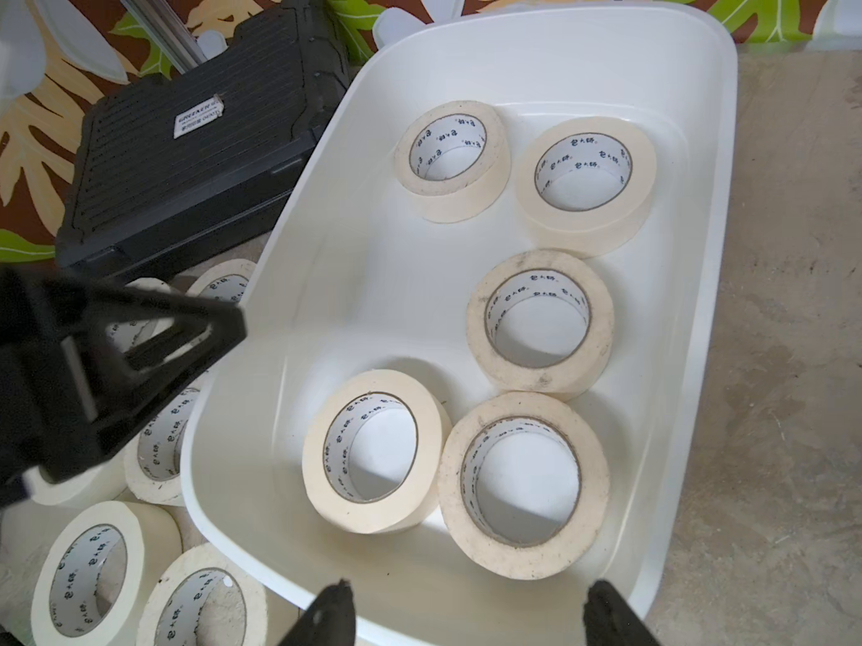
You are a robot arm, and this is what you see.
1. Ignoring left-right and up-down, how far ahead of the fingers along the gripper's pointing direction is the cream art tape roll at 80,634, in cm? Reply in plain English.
Measured along the approach axis, the fingertips are short of the cream art tape roll at 80,634 by 15.0 cm.
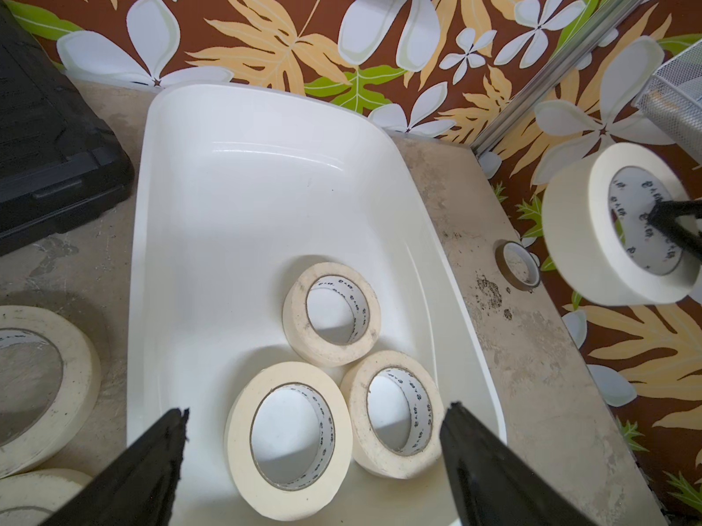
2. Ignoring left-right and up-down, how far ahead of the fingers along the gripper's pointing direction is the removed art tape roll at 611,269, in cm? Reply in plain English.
Measured along the approach axis, the fingertips are short of the removed art tape roll at 611,269 by 11.6 cm.
